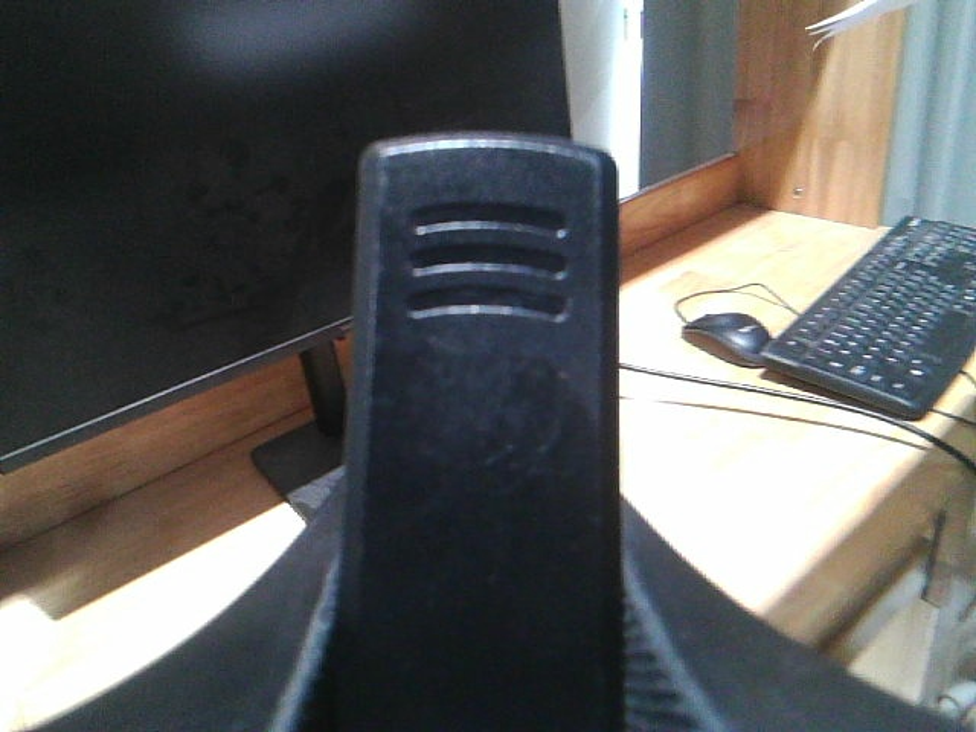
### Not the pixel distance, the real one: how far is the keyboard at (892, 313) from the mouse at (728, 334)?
Somewhere around 16.7 cm.

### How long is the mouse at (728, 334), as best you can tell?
Roughly 8.4 cm.

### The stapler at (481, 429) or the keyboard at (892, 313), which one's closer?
The stapler, I think.

